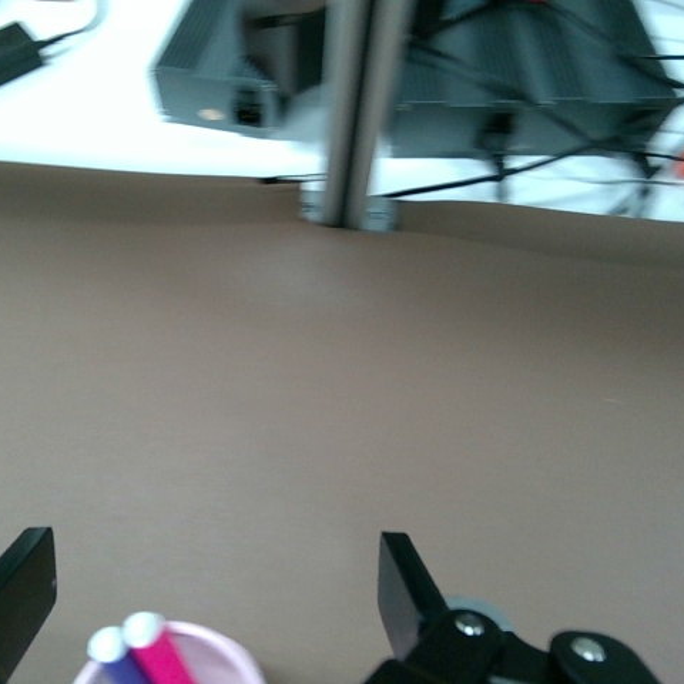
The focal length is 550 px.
In the gripper's frame, the magenta pen at pixel (147, 634) sits relative to its pointing line, up or down, at 6.4 cm down.
The forward offset of the magenta pen at pixel (147, 634) from the gripper's fingertips along the gripper's axis is 5.1 cm.
The horizontal offset in the image from the tool tip to the magenta pen at pixel (147, 634) is 3.4 cm to the left.
